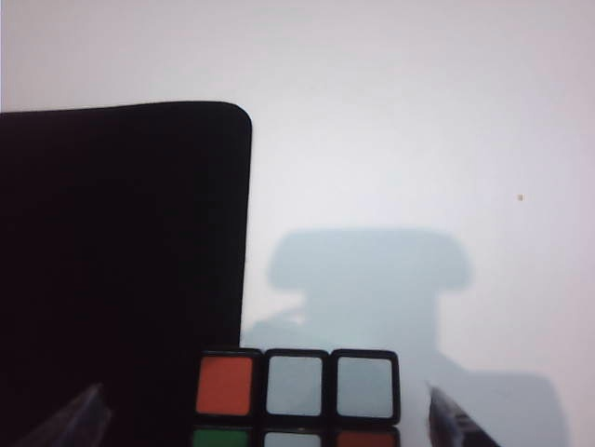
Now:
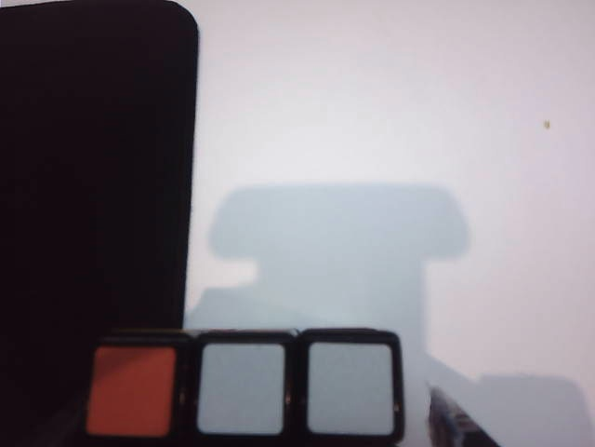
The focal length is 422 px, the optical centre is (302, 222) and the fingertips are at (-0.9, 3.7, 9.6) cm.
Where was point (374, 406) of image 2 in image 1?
[380, 399]
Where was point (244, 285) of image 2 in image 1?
[294, 311]
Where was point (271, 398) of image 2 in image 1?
[314, 392]
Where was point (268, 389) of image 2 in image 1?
[311, 386]
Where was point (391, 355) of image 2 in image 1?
[391, 366]
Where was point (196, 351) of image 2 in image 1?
[265, 361]
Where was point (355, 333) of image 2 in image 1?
[368, 352]
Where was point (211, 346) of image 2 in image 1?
[274, 358]
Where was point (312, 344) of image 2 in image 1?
[340, 358]
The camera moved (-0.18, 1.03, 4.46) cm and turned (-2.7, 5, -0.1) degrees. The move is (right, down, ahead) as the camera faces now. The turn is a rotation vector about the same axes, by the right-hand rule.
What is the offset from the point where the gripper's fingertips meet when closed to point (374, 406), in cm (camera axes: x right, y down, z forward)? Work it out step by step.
In image 1: (380, 399)
Lens distortion: small
Corrected for the turn = (380, 399) rotated by (2.7, -5, 0.1) degrees = (341, 374)
Disparity in x = 341 - 374 = -33 px
Pixels from centre = 341 - 302 = 39 px
Depth = (focal length * move right - pixels from centre * move ahead) / disparity = (422 * (-0.18) - 39 * 4.46) / (-33) = (-75.96 - 173.94) / (-33) = -249.9 / (-33) = 7.6 cm
Right of the camera = (x - centre x) * depth / focal length = (374 - 302) * 7.6 / 422 = 1.3 cm
Down from the camera = (y - centre y) * depth / focal length = (406 - 222) * 7.6 / 422 = 3.3 cm
From the fingertips = (right, down, depth) - fingertips = (1.3, 3.3, 7.6) - (-0.9, 3.7, 9.6) = (2.2, -0.4, -2.0) cm
Between the fingers? maybe
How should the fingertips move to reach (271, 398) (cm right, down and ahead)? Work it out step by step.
In image 1: (314, 392)
Lens distortion: small
Corrected for the turn = (314, 392) rotated by (2.7, -5, 0.1) degrees = (277, 369)
Disparity in y = 369 - 398 = -29 px
Pixels from centre = 369 - 222 = 147 px
Depth = (focal length * move down - pixels from centre * move ahead) / disparity = (422 * 1.03 - 147 * 4.46) / (-29) = (434.66 - 655.62) / (-29) = -220.96 / (-29) = 7.6 cm
Right of the camera = (x - centre x) * depth / focal length = (271 - 302) * 7.6 / 422 = -0.6 cm
Down from the camera = (y - centre y) * depth / focal length = (398 - 222) * 7.6 / 422 = 3.2 cm
From the fingertips = (right, down, depth) - fingertips = (-0.6, 3.2, 7.6) - (-0.9, 3.7, 9.6) = (0.3, -0.5, -2.0) cm
Between the fingers? maybe
